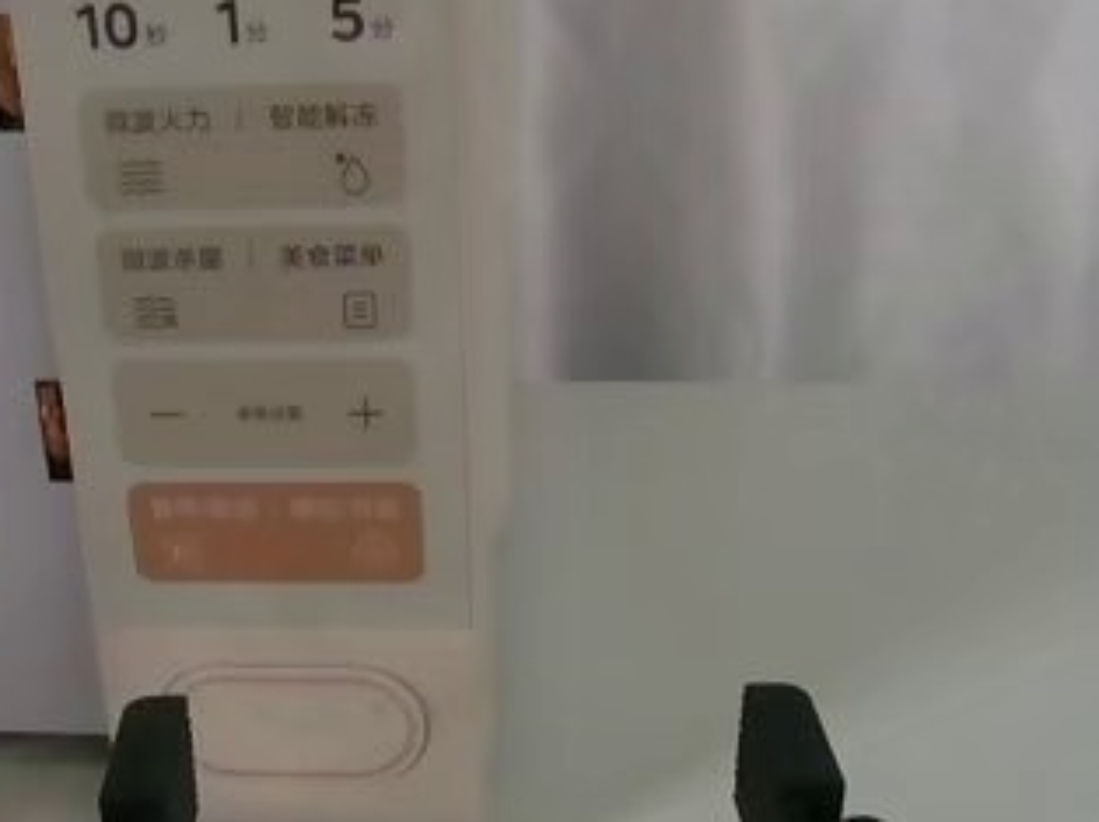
Query: need distance the control panel seen at [236, 302] to the button seen at [295, 722]
Roughly is fine.
Result: About 10 cm.
Query: I'd like the real length of the orange key, please. Roughly is fine.
Result: About 6 cm.
Query: The orange key is how far from the camera? Roughly is fine.
Result: About 28 cm.
Query: What is the depth value of the control panel? Roughly is fine.
Result: About 26 cm.
